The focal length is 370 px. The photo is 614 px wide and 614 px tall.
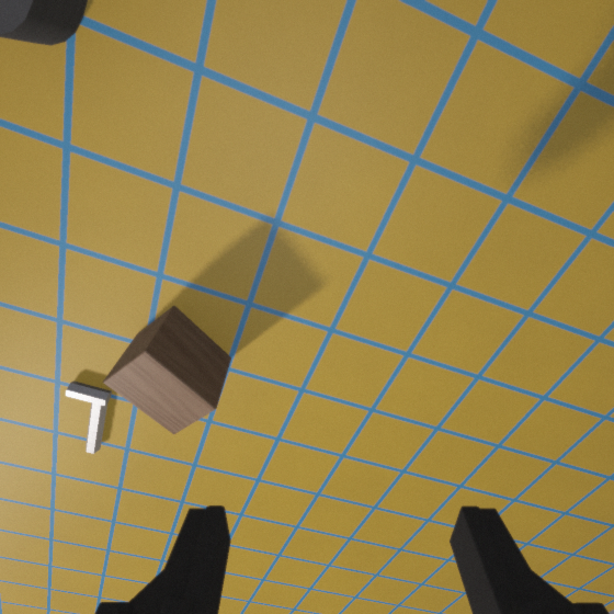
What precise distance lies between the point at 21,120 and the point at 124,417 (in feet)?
0.47

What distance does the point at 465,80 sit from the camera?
120mm

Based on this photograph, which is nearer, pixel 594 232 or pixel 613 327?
pixel 594 232

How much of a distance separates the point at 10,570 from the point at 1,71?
348 millimetres

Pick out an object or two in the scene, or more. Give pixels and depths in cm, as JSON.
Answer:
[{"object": "block", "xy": [171, 372], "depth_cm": 13.9}, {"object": "hex key", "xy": [97, 411], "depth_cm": 18.7}]

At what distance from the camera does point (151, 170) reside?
0.14 metres

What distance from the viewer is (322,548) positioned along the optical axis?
0.26 meters

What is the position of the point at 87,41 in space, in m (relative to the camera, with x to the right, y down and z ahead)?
(-0.069, -0.083, 0.115)

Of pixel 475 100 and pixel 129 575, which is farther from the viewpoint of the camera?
pixel 129 575

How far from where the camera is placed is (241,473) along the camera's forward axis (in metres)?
0.22

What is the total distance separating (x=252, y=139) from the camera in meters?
0.13

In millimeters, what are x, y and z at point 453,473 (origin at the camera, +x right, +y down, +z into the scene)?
(87, 99, 220)

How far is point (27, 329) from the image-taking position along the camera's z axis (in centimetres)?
17.0

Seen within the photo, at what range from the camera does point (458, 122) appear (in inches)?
4.95

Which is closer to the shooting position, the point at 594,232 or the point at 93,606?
the point at 594,232

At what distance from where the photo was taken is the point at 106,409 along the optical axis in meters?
0.20

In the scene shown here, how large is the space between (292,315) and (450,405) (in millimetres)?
98

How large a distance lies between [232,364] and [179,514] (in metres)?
0.14
